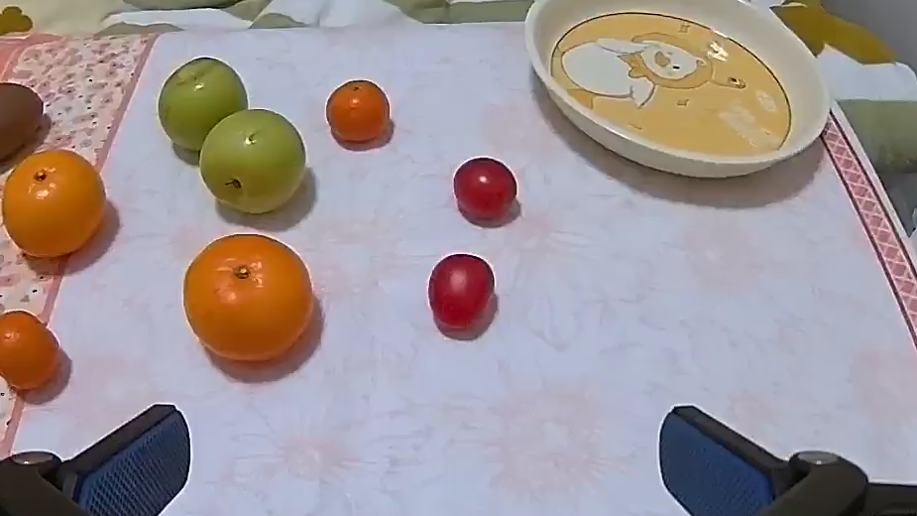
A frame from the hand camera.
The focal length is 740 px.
Is the left half of the image free of the large orange at (246, 287)?

no

Is there more horizontal room between the cream oval dish at (675, 72) and the left edge of the photo than between it and the right edge?

yes

